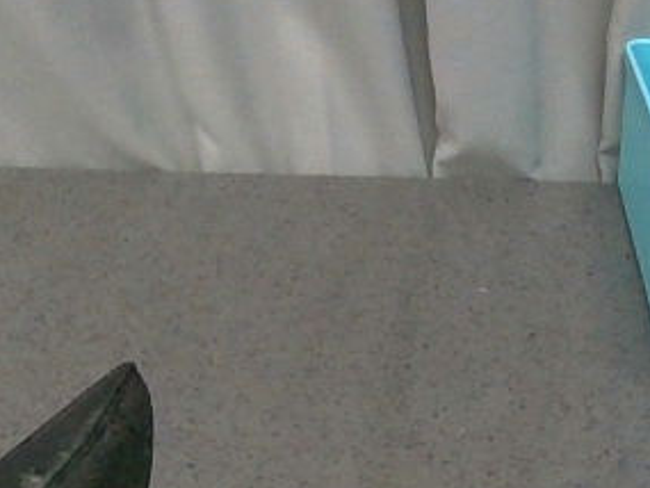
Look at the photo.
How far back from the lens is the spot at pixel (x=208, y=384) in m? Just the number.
0.485

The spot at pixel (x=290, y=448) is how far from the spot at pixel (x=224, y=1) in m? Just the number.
0.294

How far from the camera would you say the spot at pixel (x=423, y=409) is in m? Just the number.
0.460

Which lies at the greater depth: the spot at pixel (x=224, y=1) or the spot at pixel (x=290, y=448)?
spot at pixel (x=224, y=1)

